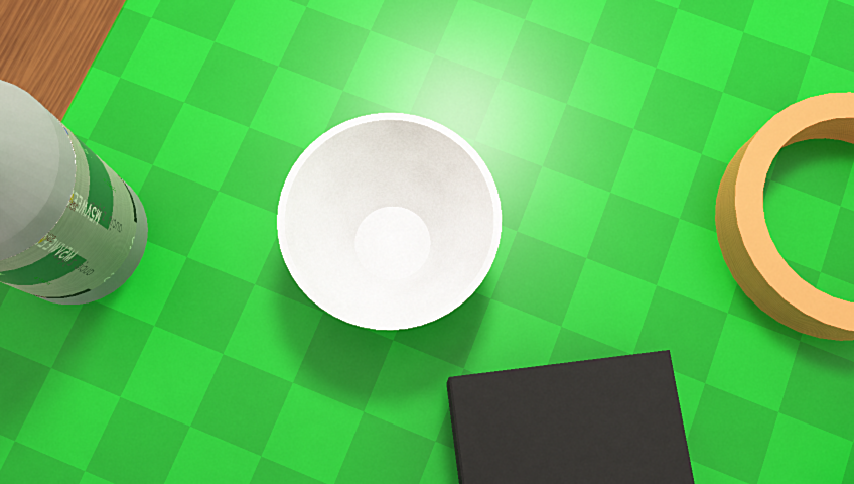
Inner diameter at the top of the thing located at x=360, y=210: 77 mm
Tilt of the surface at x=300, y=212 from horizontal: 62 degrees
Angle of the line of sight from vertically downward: 14 degrees
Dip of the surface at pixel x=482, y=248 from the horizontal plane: 64 degrees
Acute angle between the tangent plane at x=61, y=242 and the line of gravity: 0 degrees
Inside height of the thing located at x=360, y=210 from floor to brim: 39 mm
